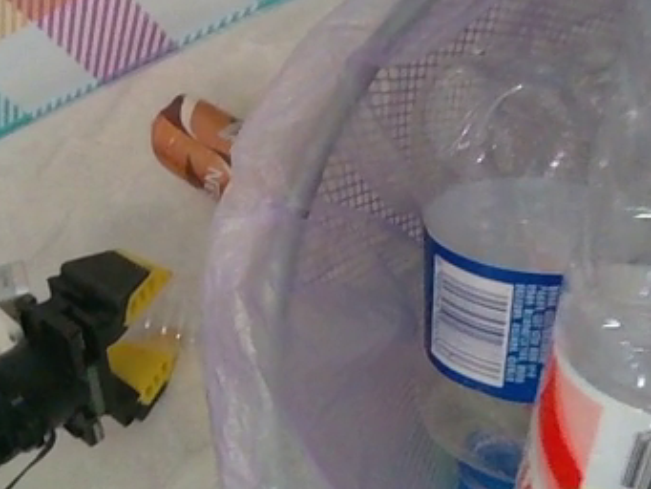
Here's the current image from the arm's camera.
[INFO] proximity winner the spot at pixel (270, 232) vs the spot at pixel (117, 478): The spot at pixel (270, 232)
